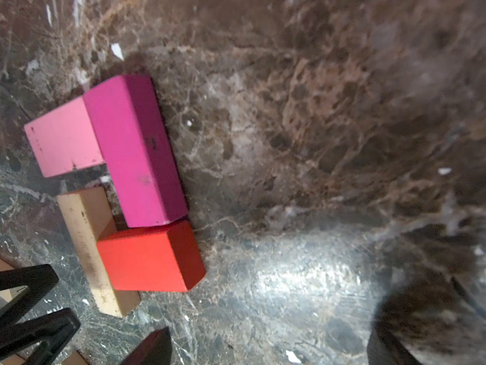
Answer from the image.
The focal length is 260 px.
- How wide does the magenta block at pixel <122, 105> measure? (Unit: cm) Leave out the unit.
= 3.1
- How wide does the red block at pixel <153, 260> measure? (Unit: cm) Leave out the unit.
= 3.2
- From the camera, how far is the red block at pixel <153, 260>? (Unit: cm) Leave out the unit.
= 12.5
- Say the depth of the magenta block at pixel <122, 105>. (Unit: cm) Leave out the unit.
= 10.4
